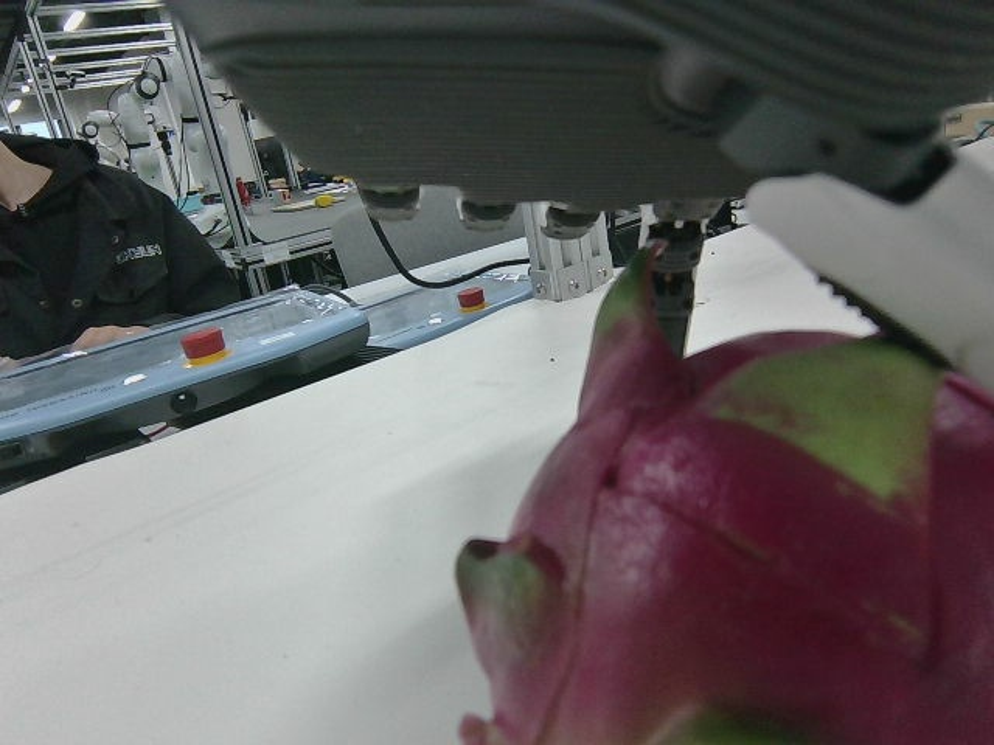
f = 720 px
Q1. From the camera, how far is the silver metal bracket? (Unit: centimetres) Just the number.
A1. 55.8

